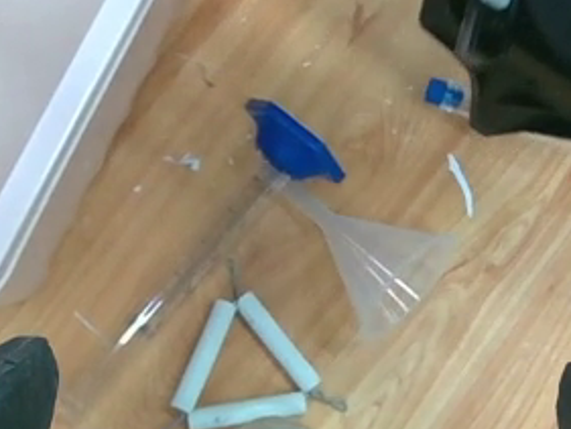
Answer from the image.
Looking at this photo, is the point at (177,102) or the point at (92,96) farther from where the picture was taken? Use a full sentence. Between the point at (177,102) and the point at (92,96), the object deeper in the scene is the point at (177,102).
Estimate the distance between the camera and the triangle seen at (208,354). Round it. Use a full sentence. The triangle seen at (208,354) appears at a camera distance of 0.40 m.
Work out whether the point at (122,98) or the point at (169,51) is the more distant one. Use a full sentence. Given the point at (122,98) and the point at (169,51), the farther one from the lens is the point at (169,51).
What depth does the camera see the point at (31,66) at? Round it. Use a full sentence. The point at (31,66) has a depth from the camera of 0.44 m.
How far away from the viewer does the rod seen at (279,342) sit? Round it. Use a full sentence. From the viewpoint of this photo, the rod seen at (279,342) is 0.41 m away.
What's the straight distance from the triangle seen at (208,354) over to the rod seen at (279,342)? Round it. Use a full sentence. The 3D distance between the triangle seen at (208,354) and the rod seen at (279,342) comes to 0.03 m.
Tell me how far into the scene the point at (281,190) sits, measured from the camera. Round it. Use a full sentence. Seen from the camera, the point at (281,190) lies at a depth of 0.44 m.
